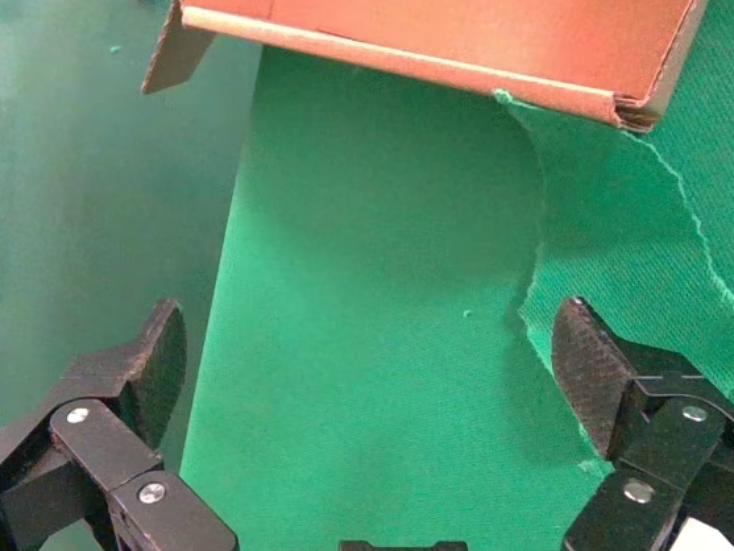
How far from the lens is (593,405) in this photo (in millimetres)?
135

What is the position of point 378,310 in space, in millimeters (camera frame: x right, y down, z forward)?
(5, 16, 264)

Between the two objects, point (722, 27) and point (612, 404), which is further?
point (722, 27)

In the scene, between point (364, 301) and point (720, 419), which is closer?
point (720, 419)

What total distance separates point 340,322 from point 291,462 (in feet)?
0.302

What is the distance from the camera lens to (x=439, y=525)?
26.6 cm

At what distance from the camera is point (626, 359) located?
12.6 cm

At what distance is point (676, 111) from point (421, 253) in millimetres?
105

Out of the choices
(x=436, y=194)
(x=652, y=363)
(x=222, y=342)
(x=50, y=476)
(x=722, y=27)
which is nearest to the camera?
(x=50, y=476)

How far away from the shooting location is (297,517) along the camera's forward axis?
0.316 meters

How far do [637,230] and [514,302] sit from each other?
5.1 centimetres

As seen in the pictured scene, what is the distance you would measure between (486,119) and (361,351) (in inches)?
4.67

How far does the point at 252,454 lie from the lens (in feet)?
1.076

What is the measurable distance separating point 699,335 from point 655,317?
0.014m

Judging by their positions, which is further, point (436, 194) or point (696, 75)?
point (436, 194)

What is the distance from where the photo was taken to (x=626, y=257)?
0.205 m

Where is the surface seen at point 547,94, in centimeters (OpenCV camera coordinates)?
(4.9, -4.9, 16.0)

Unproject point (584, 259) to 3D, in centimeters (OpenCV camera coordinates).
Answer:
(7.8, -0.6, 21.2)

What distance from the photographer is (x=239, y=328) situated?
1.038 ft

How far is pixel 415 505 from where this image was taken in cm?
27.1

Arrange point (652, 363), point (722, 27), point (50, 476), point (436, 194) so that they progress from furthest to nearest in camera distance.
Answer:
point (436, 194), point (722, 27), point (652, 363), point (50, 476)

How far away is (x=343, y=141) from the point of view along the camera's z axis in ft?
0.846
